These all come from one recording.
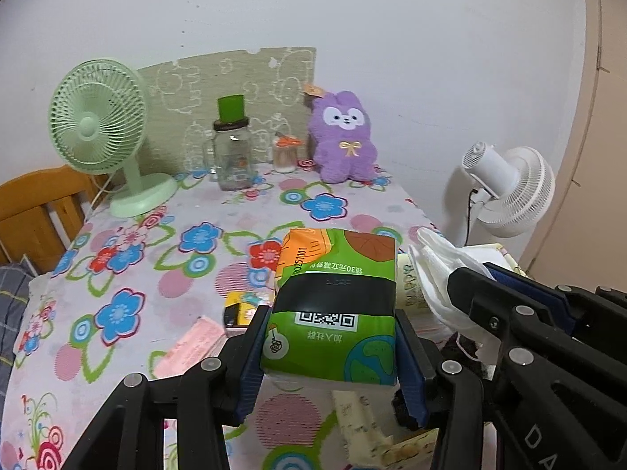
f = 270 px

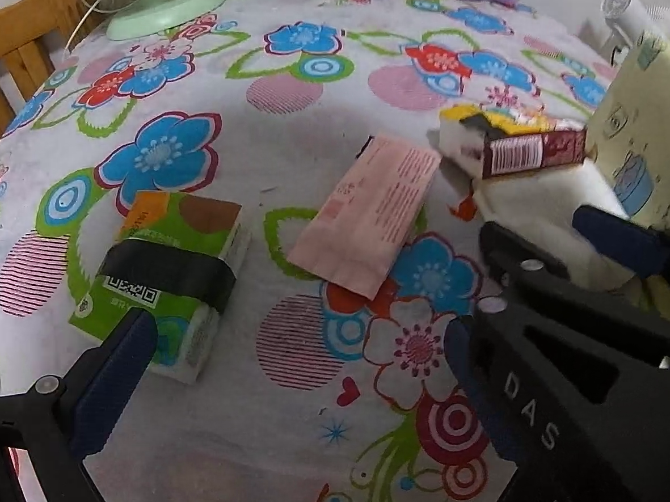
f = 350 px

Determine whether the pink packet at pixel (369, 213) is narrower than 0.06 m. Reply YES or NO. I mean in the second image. YES
